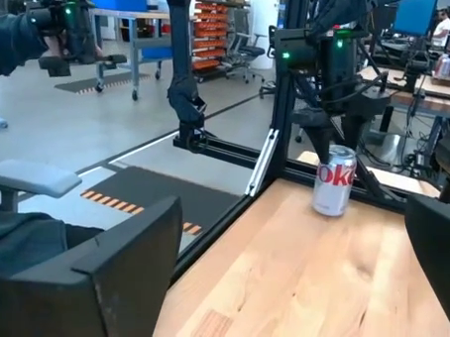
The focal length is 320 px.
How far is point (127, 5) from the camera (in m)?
3.739
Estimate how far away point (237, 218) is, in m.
0.568
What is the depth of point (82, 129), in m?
2.946
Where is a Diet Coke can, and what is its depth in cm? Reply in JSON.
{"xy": [335, 173], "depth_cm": 55.6}
